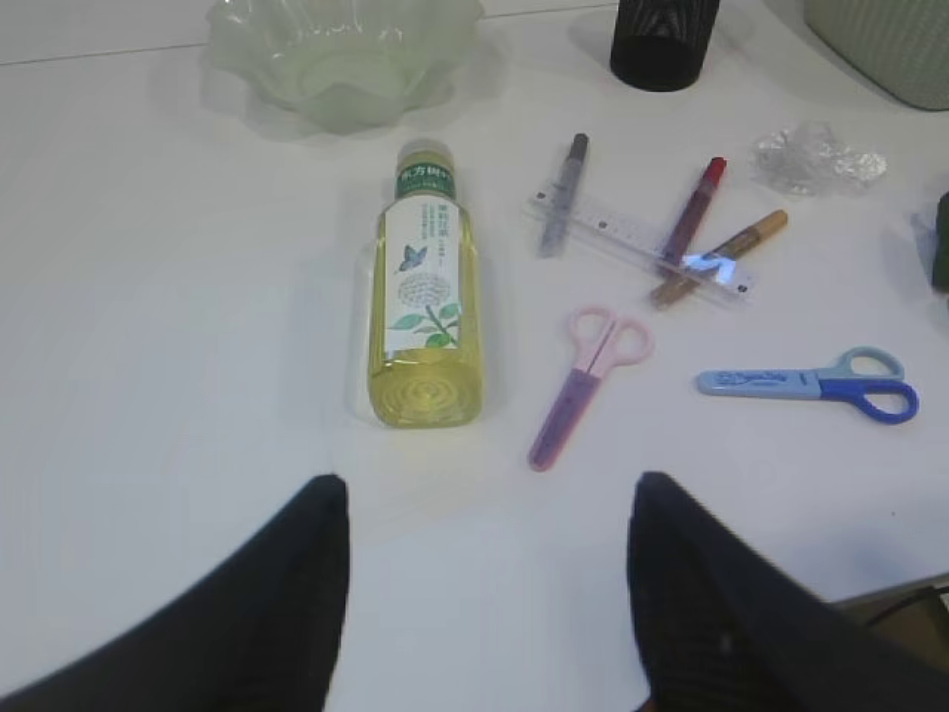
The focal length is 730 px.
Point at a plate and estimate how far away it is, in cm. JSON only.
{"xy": [341, 58], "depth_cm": 63.3}
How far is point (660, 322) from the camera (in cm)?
46.0
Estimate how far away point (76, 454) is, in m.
0.400
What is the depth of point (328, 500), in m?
0.105
